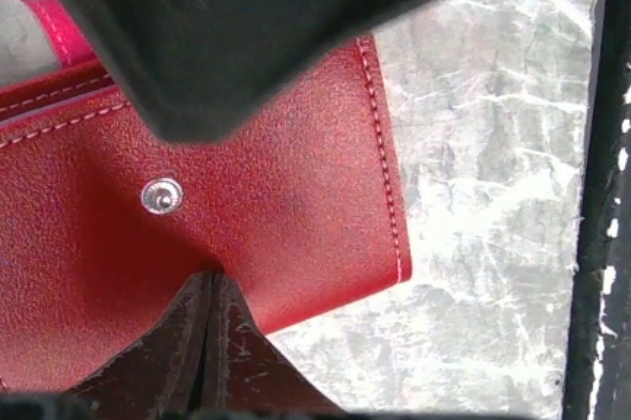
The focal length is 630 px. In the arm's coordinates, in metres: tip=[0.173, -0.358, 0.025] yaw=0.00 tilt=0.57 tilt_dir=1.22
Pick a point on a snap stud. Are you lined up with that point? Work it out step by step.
Snap stud: pixel (161, 197)
Spot straight below the gripper: (206, 261)
Error right in the picture ≈ -0.013 m
Error up in the picture ≈ 0.024 m
Picture right, in the arm's axes = (cos(yaw), sin(yaw)) = (cos(0.00), sin(0.00)) = (1.000, 0.000)
Picture up, in the arm's axes = (-sin(yaw), cos(yaw)) = (0.000, 1.000)
Move = error right × picture right + error up × picture up = -0.013 × (1.000, 0.000) + 0.024 × (0.000, 1.000) = (-0.013, 0.024) m
Target = tip + move = (0.173, -0.358) + (-0.013, 0.024) = (0.160, -0.334) m
Length of the move = √((-0.013)² + 0.024²) = 0.027 m
Lined up (within 0.02 m)? 0.027 ≥ 0.02, so no
